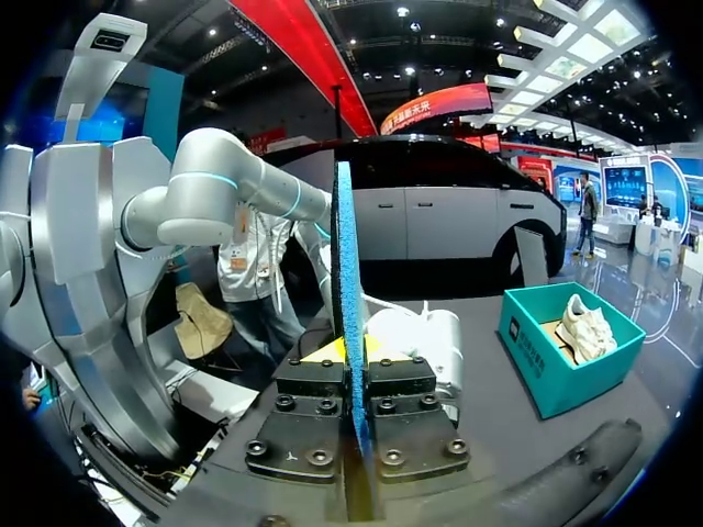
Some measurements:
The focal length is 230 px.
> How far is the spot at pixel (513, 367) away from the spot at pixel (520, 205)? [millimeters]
2441 millimeters.
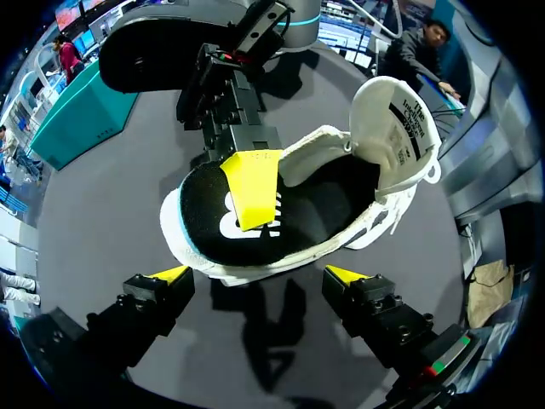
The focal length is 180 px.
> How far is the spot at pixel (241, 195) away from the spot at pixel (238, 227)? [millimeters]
17 millimeters.
